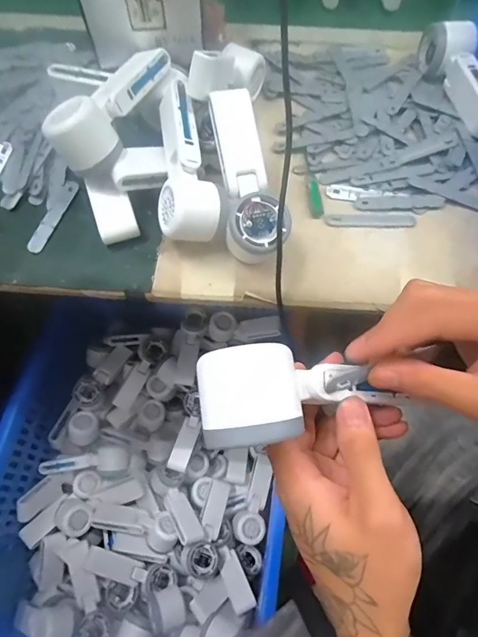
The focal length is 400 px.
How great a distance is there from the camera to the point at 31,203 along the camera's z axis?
0.440 meters

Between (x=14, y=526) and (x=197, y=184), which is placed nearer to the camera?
(x=197, y=184)

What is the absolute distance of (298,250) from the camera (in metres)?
0.420

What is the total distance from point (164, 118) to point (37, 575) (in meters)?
0.818

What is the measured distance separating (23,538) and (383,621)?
715mm

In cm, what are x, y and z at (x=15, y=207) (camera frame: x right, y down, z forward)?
(-24.3, -12.1, 43.9)

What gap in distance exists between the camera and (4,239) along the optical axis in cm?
42.4

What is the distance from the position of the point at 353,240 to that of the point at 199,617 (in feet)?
2.106

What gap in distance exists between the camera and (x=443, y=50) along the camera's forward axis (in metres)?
0.496

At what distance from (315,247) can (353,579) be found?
0.974 ft

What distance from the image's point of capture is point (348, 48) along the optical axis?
21.27 inches

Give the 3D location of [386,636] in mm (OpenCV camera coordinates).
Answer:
(79, 171, 216)

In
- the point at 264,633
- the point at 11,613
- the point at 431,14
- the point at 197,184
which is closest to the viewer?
the point at 197,184

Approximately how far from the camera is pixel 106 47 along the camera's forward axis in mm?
444

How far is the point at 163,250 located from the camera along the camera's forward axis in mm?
415

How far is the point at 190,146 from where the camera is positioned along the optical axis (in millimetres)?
394

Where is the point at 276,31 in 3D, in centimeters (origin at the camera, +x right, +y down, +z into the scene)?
(5.2, -40.1, 56.4)

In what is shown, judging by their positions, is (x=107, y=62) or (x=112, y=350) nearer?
(x=107, y=62)

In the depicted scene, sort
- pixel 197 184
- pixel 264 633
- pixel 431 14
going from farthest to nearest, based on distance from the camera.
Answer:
pixel 431 14
pixel 264 633
pixel 197 184

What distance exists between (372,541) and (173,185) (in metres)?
0.322

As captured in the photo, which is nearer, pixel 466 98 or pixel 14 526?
pixel 466 98

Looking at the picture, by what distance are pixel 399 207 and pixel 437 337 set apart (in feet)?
0.854

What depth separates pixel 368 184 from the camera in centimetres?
45.2
